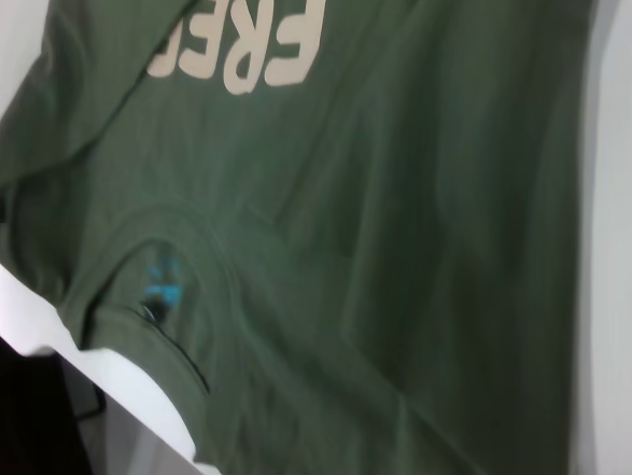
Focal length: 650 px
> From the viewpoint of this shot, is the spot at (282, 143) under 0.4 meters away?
yes
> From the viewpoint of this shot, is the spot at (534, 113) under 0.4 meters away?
yes
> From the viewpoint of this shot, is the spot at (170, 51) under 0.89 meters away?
yes
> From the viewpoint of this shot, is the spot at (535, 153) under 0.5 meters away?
yes
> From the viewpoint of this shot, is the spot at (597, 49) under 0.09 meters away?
no
